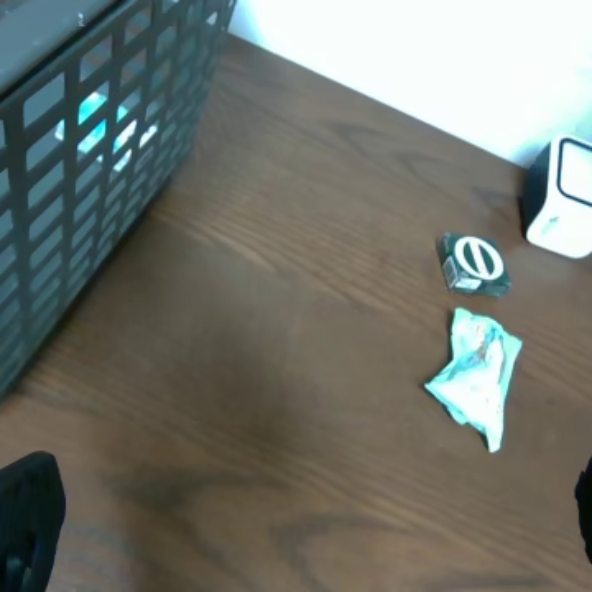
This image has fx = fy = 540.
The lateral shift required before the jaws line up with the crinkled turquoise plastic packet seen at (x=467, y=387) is 125 mm right.
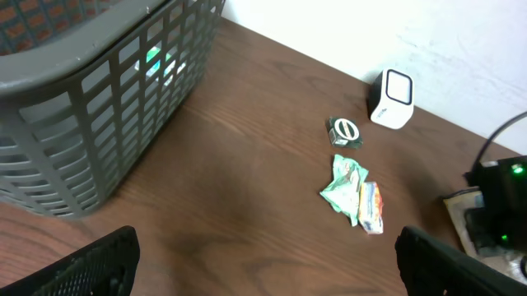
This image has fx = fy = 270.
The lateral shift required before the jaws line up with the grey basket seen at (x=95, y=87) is 114 mm left.
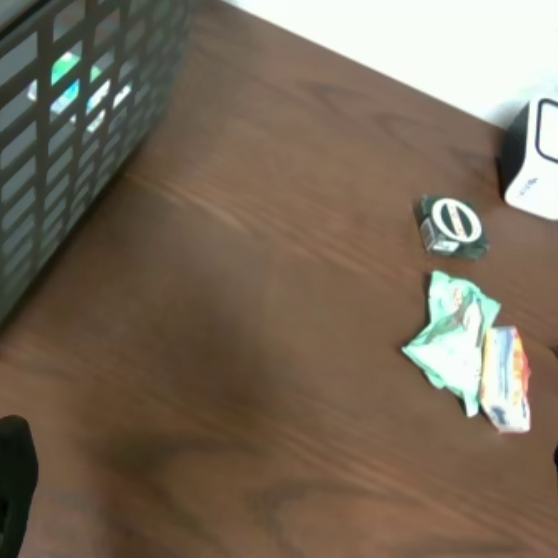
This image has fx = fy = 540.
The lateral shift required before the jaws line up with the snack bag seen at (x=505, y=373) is 178 mm right.
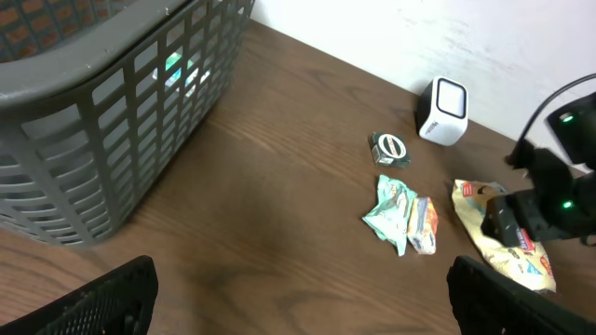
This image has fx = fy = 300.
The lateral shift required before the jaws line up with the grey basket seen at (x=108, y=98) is 113 mm left.
